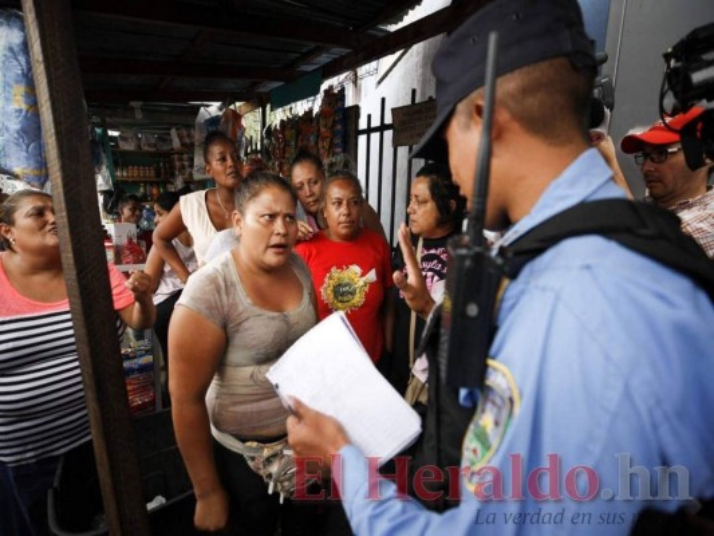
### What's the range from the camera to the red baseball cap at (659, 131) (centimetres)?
131.5 cm.

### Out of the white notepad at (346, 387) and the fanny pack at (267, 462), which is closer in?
The white notepad.

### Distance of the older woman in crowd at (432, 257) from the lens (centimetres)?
149.7 cm.

